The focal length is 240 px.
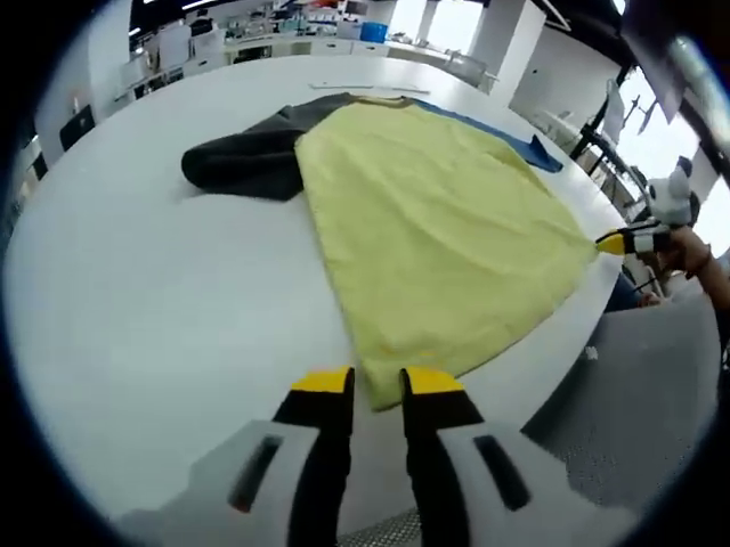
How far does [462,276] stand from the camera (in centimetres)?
17.0

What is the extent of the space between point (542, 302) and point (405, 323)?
133mm

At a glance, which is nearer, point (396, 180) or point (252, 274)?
point (252, 274)

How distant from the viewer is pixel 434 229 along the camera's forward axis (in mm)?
190

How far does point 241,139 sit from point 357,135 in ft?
0.441

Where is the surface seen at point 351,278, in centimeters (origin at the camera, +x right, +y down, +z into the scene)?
(-1.5, 0.5, 15.3)

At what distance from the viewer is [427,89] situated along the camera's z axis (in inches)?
19.84

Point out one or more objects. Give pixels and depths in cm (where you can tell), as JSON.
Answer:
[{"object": "dark grey sleeve", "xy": [245, 165], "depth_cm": 18.6}, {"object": "white table", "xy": [149, 296]}]

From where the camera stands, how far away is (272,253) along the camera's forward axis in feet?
0.505

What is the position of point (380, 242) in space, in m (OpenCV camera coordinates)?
(0.004, -0.020, 0.173)

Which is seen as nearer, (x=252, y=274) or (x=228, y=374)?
(x=228, y=374)

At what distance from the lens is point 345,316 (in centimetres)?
14.0

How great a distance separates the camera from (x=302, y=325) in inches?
5.19

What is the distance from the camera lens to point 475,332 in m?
0.147

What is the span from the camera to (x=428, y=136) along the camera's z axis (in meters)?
0.294

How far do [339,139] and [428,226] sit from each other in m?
0.145

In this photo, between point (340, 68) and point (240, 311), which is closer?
point (240, 311)

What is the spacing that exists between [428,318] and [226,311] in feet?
0.411
